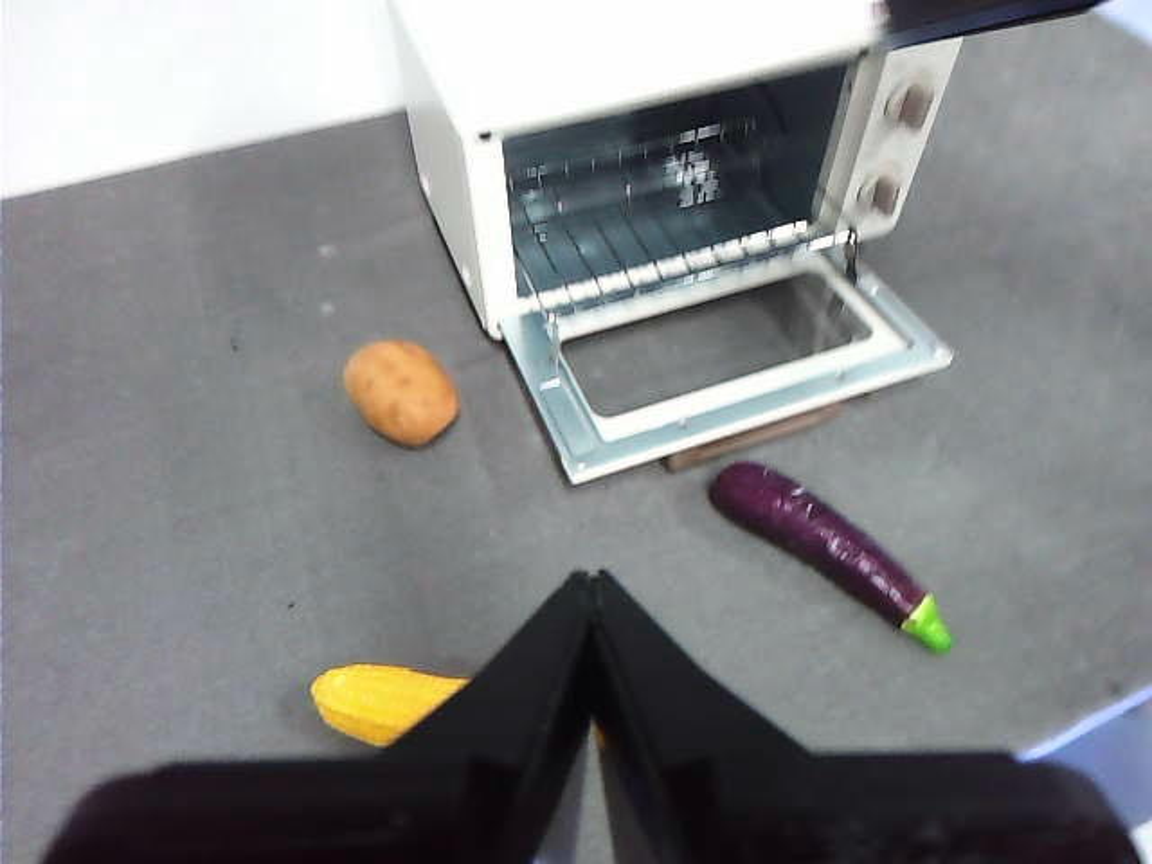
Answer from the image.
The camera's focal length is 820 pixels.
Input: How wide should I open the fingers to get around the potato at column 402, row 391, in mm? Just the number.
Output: 63
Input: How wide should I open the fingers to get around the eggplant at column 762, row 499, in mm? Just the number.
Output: 36
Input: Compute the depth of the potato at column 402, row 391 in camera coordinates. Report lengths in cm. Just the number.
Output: 55.1
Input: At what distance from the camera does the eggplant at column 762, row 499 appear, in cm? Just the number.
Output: 52.1
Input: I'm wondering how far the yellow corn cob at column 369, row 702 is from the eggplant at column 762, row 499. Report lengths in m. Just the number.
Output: 0.262
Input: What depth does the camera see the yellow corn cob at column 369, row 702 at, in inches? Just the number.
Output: 17.1
